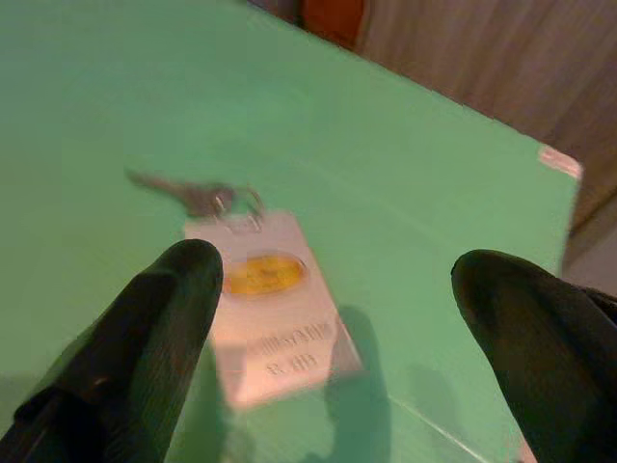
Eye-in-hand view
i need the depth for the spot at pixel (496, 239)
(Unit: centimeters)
23.5

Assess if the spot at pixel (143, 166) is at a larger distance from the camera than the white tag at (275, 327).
Yes.

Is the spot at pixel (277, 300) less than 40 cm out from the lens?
Yes.

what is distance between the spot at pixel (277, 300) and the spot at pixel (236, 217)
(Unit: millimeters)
56

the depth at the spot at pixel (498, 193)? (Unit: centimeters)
26.5

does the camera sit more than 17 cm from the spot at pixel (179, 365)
No.

